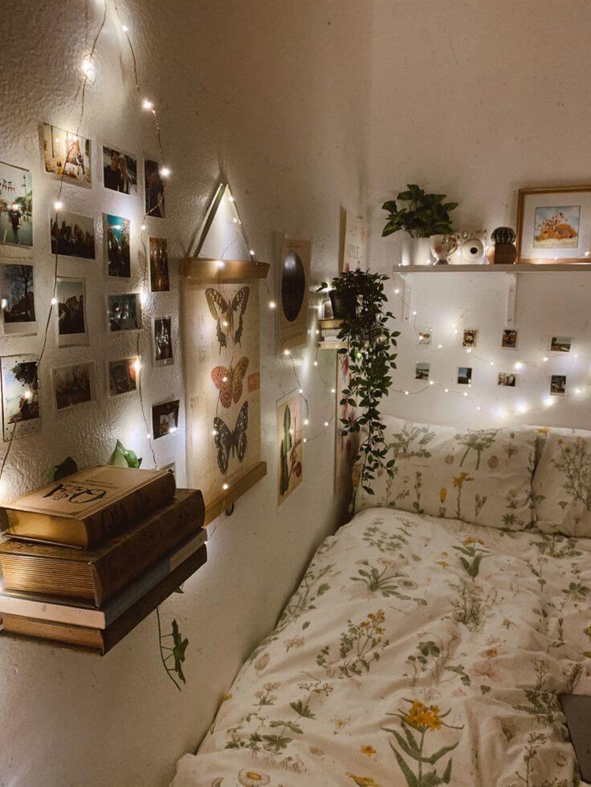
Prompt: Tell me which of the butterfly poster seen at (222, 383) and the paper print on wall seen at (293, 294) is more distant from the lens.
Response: The paper print on wall

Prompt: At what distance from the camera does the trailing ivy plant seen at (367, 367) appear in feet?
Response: Approx. 7.8 feet

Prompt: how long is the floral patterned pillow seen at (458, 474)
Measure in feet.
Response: Approx. 1.9 feet

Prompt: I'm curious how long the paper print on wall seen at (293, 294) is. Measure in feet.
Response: Approx. 0.9 feet

